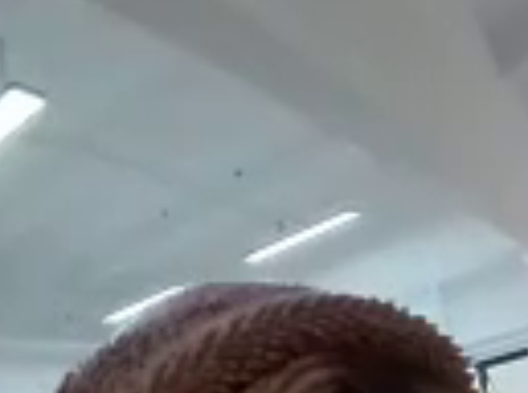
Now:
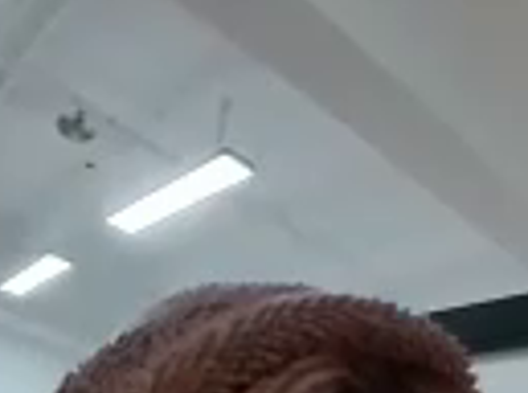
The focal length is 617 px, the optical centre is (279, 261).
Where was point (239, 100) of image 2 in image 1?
[13, 32]
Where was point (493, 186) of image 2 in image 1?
[276, 49]
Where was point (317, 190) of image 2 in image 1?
[120, 109]
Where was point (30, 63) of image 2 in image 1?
out of view
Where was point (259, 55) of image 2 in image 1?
out of view
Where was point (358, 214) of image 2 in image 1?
[160, 125]
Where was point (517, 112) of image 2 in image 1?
out of view
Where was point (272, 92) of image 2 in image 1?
[47, 19]
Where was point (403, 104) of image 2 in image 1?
out of view
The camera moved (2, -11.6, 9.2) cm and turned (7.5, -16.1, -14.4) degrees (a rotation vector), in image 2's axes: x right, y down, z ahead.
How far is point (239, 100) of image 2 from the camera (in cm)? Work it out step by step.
Match in image 1: (13, 32)
Lens distortion: too large to triangulate
Depth ~ 394.7 cm
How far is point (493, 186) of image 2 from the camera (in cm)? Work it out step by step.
Match in image 1: (276, 49)
Lens distortion: too large to triangulate
Depth ~ 179.4 cm
